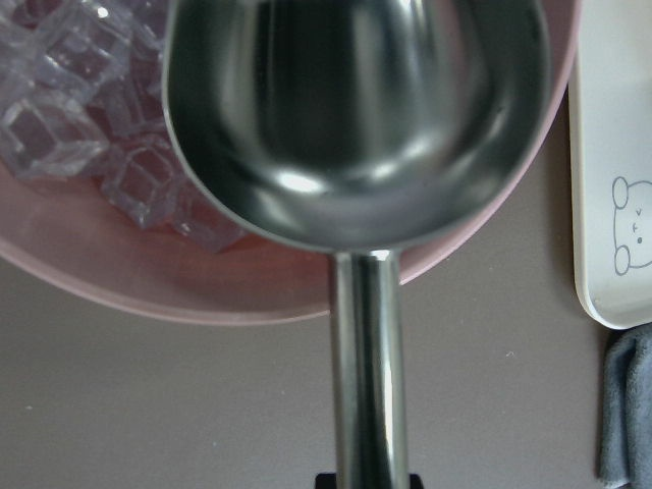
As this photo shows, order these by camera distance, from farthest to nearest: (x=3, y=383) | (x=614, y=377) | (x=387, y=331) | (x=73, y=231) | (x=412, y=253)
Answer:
(x=614, y=377), (x=3, y=383), (x=73, y=231), (x=412, y=253), (x=387, y=331)

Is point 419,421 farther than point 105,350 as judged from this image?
Yes

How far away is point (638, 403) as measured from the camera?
0.290 m

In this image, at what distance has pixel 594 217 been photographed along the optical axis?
277mm

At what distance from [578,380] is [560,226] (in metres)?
0.098

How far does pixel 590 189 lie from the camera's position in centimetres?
27.3

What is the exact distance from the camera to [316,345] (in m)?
0.239

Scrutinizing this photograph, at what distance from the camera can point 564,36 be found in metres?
0.148

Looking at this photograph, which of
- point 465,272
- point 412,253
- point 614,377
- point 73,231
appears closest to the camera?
point 412,253

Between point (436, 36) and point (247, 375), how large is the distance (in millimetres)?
176

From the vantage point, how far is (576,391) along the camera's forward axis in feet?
0.955

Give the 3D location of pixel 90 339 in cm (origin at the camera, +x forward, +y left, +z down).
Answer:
(20.8, 10.5, 4.3)

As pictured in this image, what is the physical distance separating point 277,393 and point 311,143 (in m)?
0.159

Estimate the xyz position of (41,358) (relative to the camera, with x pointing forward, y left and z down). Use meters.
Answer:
(0.203, 0.124, 0.050)

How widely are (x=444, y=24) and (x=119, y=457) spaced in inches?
8.75

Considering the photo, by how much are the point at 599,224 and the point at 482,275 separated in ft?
0.269

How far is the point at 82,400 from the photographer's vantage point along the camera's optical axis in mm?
210

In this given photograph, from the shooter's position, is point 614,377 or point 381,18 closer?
point 381,18

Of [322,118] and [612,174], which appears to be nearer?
[322,118]

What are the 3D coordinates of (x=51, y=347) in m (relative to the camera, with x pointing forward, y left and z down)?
(0.204, 0.120, 0.046)

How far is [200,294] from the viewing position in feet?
0.521

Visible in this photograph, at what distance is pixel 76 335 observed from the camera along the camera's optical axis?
0.206 m

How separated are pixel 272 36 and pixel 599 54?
23.2 cm
